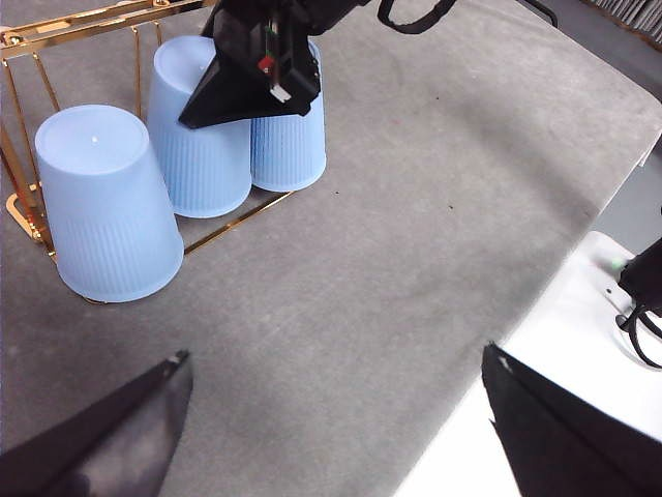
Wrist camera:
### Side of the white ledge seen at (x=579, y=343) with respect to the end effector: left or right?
Right.

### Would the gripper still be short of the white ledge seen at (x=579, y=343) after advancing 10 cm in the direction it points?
Yes.

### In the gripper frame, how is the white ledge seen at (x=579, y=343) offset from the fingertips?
Right by 23.1 cm, down by 17.3 cm, forward by 28.9 cm.

